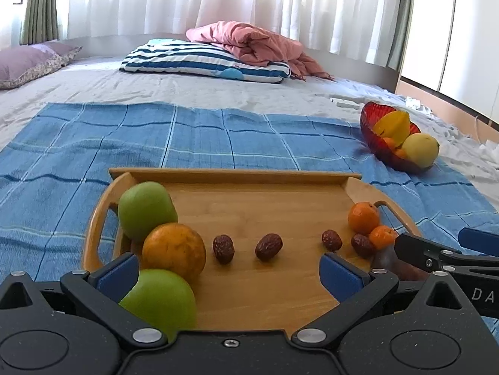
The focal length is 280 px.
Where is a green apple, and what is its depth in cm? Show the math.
Position in the image: (145, 206)
Endpoints: (120, 224), (169, 195)
Span in pixels = √((169 - 120)² + (224 - 195)²) = 57 px
Real span ≈ 5.3 cm
Depth = focal length × real span / span in pixels = 280 × 5.3 / 57 = 26.0 cm
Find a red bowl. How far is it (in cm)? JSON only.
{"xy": [373, 111], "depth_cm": 59.1}
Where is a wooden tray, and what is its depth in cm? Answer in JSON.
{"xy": [250, 293], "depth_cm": 23.3}
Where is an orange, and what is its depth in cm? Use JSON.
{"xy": [364, 216], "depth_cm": 30.1}
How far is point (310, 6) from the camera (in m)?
1.388
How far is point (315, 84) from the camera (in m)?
1.220
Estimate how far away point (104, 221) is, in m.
0.245
